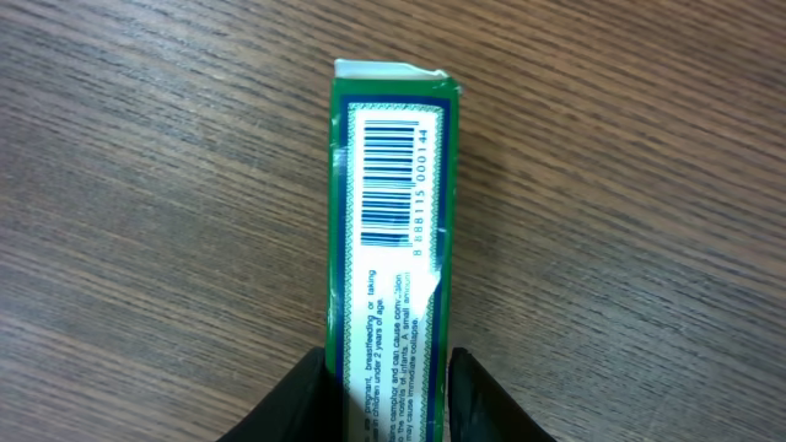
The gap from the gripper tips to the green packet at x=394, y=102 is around 6.1 cm.
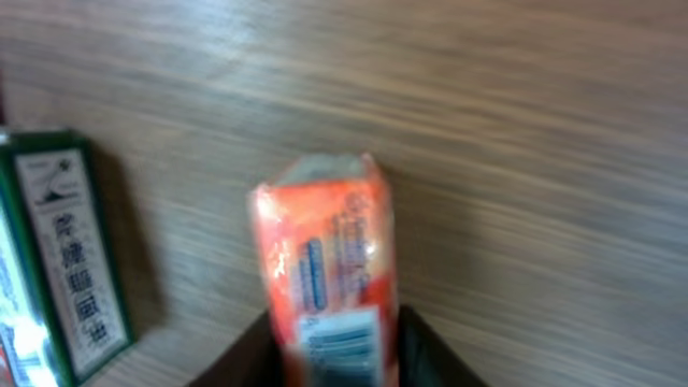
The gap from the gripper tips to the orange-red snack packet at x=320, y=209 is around 4.1 cm.
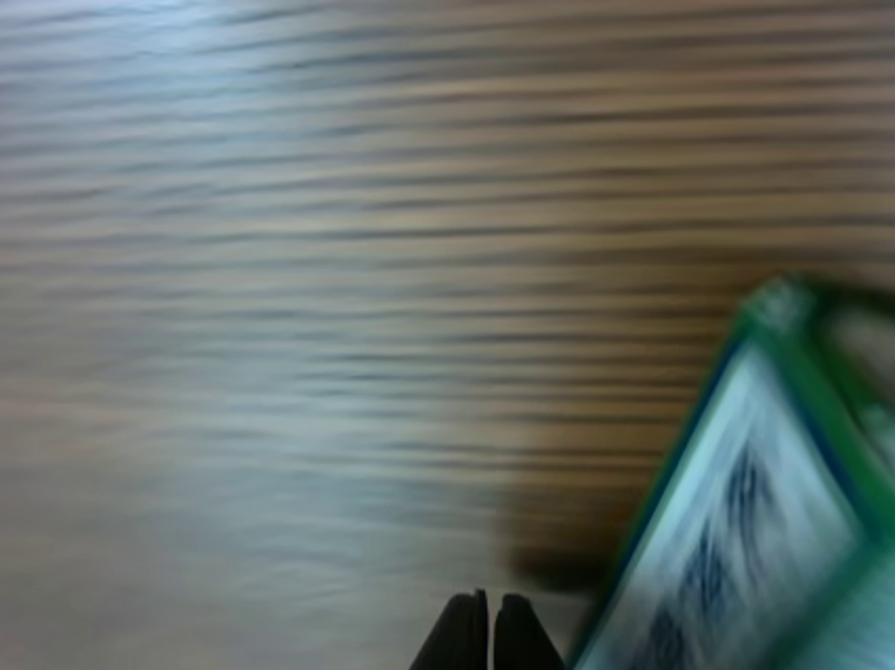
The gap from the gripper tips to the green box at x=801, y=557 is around 4.5 cm.
